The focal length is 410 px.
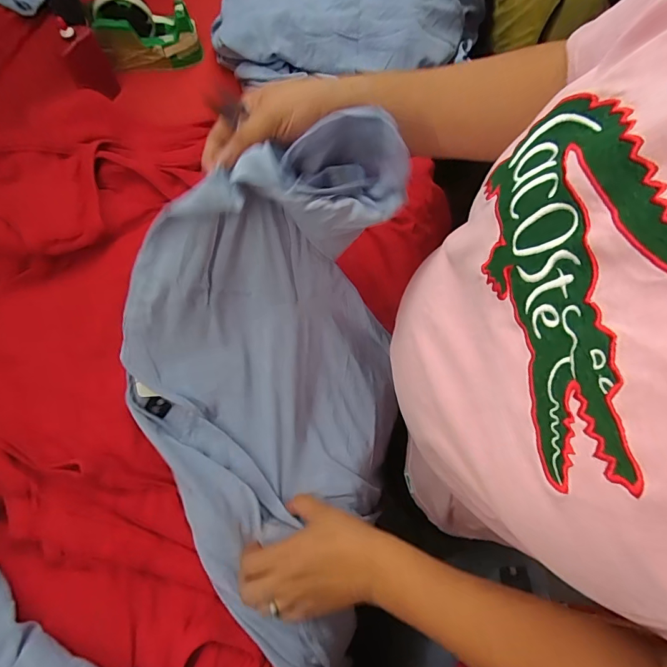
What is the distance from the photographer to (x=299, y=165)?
0.36 metres

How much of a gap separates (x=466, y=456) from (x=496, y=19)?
1.09 metres

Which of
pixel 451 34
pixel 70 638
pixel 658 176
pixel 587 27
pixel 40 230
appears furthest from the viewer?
pixel 451 34

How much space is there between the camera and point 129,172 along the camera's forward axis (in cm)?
54.9

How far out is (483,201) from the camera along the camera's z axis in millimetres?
269

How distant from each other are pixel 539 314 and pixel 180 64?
70.3 cm

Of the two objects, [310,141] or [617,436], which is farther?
[310,141]

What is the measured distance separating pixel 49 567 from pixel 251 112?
49.4 centimetres

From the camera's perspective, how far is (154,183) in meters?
0.56

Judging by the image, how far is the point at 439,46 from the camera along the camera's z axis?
61.9 centimetres

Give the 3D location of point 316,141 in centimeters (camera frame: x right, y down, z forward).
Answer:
(-1.5, -16.6, 34.4)

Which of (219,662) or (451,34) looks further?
(451,34)

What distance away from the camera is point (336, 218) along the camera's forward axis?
0.35 metres

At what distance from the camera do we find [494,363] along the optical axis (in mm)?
245

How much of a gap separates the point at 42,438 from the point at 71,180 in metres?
0.32

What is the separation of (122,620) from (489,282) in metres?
0.47

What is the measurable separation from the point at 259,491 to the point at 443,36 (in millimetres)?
711

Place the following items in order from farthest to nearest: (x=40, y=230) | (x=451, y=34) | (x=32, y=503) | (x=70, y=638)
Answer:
(x=451, y=34) → (x=40, y=230) → (x=32, y=503) → (x=70, y=638)

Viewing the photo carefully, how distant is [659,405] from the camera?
0.16 metres

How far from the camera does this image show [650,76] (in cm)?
18.6

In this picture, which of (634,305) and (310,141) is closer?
(634,305)

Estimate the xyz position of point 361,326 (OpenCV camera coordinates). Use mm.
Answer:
(35, -9, 494)

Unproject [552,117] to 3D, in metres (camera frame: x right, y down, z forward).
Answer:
(0.125, -0.123, 0.227)
